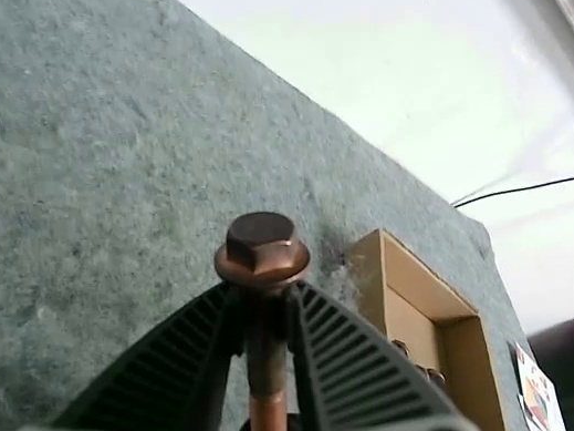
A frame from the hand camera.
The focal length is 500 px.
Question: Tell me: the spot at (428, 102) or the spot at (482, 8), which is nearer the camera? Reply in plain English.
Answer: Of the spot at (428, 102) and the spot at (482, 8), the camera is closer to the spot at (482, 8).

Question: What's the camera's distance to the spot at (521, 65), in m? Reply in plain English.
Answer: The distance between the camera and the spot at (521, 65) comes out to 0.567 meters.

Question: Is the distance from the camera to the spot at (102, 48) greater than the distance to the spot at (309, 365)? Yes or no?
Answer: Yes

Question: What distance is the spot at (157, 124) from the camera at, in m? Reply in plain English.
Answer: The distance from the camera to the spot at (157, 124) is 0.321 meters.

Question: Camera-to-spot at (139, 133) range, in m? Reply in plain English.
Answer: From the lens, the spot at (139, 133) is about 0.304 meters away.

